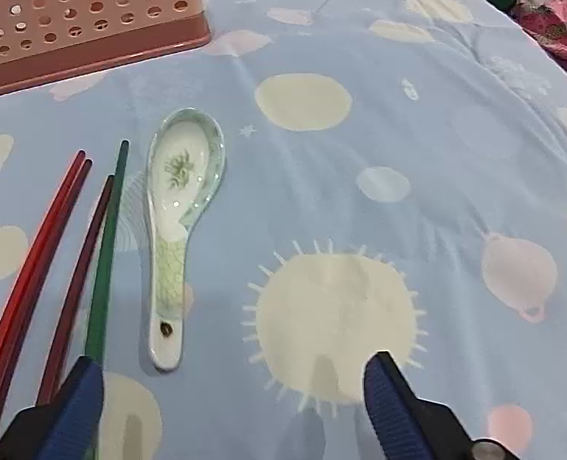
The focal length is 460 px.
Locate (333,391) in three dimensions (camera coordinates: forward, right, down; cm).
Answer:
(14.6, 1.8, 5.4)

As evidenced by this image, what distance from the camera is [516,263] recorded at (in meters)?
0.18

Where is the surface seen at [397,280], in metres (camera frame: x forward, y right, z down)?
(0.174, 0.045, 0.019)

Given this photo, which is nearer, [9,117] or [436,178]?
[436,178]

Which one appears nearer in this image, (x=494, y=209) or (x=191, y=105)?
(x=494, y=209)

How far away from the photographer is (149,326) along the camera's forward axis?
163 millimetres

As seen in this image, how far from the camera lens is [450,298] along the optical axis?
168 mm

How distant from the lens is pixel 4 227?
0.652ft

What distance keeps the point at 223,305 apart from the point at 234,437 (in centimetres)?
5.1

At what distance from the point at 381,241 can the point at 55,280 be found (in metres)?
0.14

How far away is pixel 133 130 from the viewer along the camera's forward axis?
0.24 m

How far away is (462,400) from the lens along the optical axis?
14.3cm

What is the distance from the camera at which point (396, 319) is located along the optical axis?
6.44 inches

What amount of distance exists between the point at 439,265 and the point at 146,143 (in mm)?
158

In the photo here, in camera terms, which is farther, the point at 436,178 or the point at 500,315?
the point at 436,178

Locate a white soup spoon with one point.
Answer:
[179, 224]

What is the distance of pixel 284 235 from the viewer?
0.19 m

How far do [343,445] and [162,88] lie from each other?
223mm
